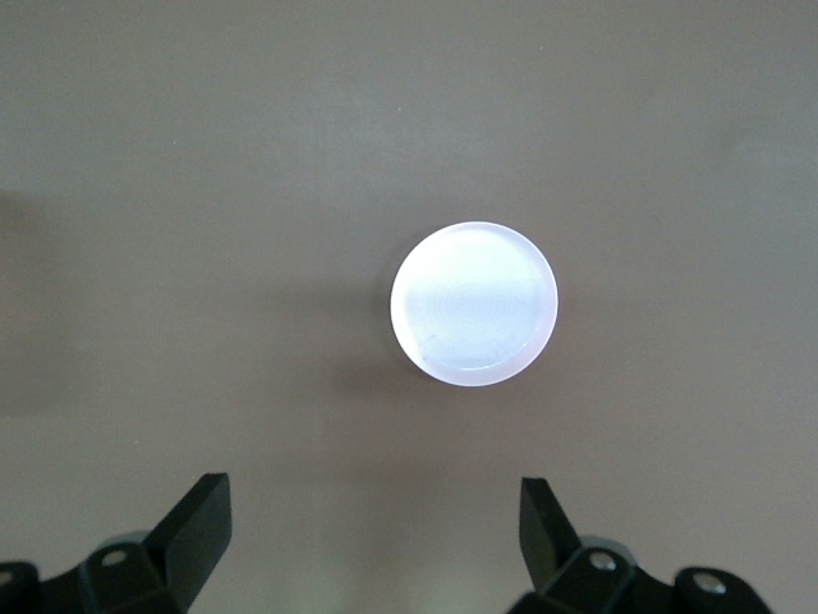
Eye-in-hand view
Q1. How far should the fingers shift up or down, in the wrist frame, to be in line with the pale pink plate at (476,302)?
A1. 0.8 in up.

Q2. Along the gripper's forward direction, how far do the fingertips have left to the pale pink plate?
A2. 15.8 in.

Q3. to reach the pale pink plate do the jaws go right? Yes or no?
A3. Yes.

